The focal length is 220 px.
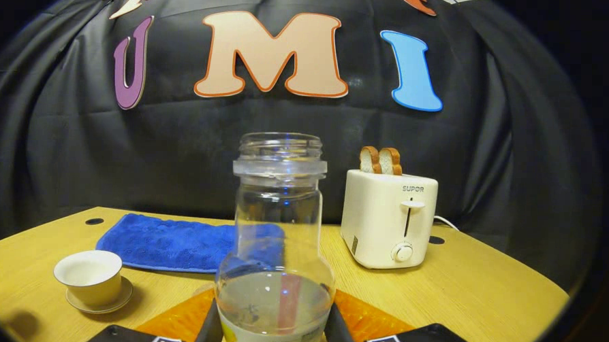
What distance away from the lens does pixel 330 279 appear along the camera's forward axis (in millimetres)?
98

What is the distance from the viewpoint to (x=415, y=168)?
0.494 meters

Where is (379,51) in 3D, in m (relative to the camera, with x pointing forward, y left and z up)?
(0.468, -0.206, 0.363)

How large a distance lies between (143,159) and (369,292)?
61.6 centimetres

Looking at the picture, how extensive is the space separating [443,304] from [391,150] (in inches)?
11.73

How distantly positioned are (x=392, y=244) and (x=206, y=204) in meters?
0.441

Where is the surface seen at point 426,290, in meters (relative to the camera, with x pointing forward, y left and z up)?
(0.219, -0.177, -0.176)

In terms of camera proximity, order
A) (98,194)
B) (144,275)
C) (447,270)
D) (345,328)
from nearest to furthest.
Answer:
(345,328)
(144,275)
(447,270)
(98,194)

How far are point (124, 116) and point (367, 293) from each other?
2.350ft

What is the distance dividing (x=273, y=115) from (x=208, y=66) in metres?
0.220

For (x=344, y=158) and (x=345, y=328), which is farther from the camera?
(x=344, y=158)

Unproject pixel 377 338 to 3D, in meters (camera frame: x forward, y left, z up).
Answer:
(0.067, -0.038, -0.085)

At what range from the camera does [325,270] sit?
0.318ft

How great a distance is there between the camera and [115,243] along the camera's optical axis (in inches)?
9.25

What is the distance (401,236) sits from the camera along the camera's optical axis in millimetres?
277

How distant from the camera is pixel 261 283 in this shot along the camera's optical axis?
80mm

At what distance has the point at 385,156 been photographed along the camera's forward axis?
38.6 cm

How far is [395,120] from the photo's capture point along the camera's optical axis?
0.484 m

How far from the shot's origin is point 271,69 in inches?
17.63

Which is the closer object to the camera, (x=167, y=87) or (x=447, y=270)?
(x=447, y=270)

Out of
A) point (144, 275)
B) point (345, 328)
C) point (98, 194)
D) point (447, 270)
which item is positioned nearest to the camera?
point (345, 328)

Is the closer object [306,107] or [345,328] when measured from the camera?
[345,328]

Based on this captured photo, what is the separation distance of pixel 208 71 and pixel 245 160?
48.6 centimetres
